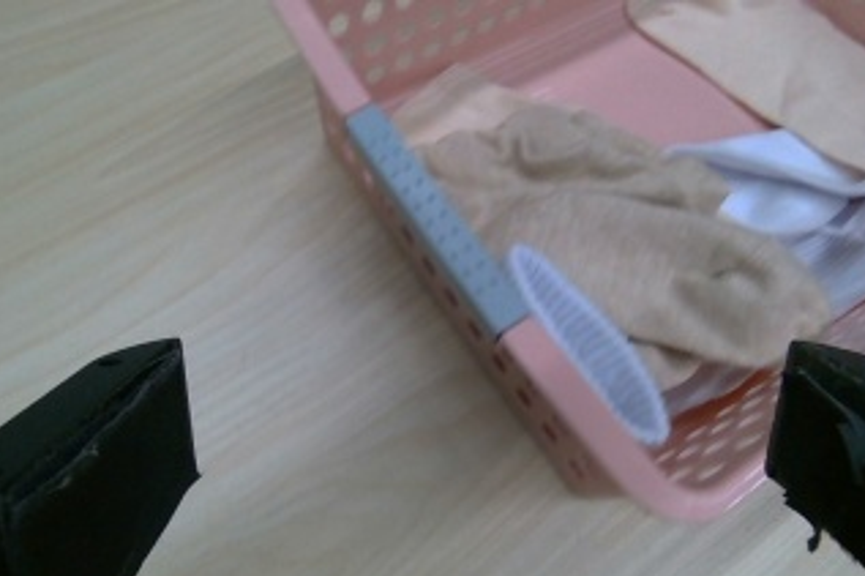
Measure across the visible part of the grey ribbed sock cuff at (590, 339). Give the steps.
Actual size ~ 6.7 cm
Endpoints: (513, 248), (669, 433)
Size in pixels = sqrt((669 - 513)**2 + (433 - 248)**2) = 242 px
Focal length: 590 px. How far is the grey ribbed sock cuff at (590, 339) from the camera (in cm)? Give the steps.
Distance = focal length * actual size / size in pixels = 590 * 6.7 / 242 = 16.3 cm
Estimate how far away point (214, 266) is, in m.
0.244
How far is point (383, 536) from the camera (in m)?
0.214
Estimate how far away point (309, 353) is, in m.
0.234
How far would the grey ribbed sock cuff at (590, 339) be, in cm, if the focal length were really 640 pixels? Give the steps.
Distance = focal length * actual size / size in pixels = 640 * 6.7 / 242 = 17.7 cm
